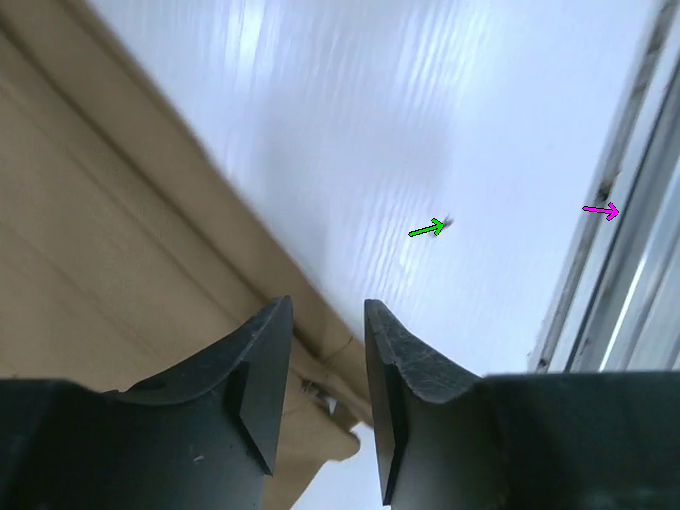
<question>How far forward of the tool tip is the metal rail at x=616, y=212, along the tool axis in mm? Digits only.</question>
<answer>73</answer>
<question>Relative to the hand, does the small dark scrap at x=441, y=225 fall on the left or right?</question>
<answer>right</answer>
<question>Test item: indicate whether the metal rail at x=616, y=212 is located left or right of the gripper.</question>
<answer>right</answer>
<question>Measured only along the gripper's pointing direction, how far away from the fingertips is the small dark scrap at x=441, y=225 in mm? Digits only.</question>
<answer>61</answer>
